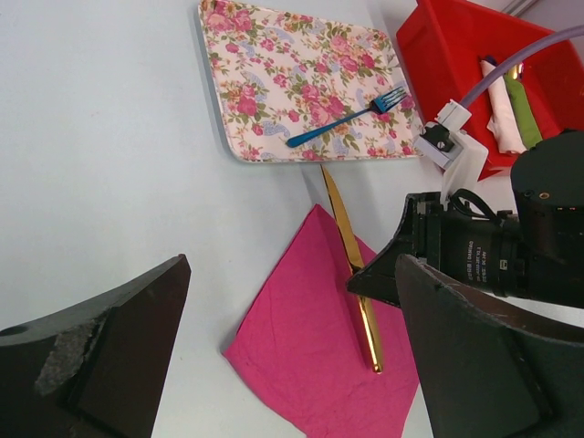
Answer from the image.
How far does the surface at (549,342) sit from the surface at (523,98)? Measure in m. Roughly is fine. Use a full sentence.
Between the surface at (523,98) and the surface at (549,342), the distance is 0.75 m.
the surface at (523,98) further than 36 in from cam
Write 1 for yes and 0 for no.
0
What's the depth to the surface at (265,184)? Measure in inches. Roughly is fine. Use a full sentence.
From the lens, the surface at (265,184) is about 15 in away.
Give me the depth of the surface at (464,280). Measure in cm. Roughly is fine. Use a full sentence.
In camera coordinates, the surface at (464,280) has a depth of 26 cm.
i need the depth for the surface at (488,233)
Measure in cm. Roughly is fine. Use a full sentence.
The distance between the lens and the surface at (488,233) is 26 cm.
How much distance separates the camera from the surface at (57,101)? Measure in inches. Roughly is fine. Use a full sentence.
The camera sees the surface at (57,101) at a depth of 12 in.
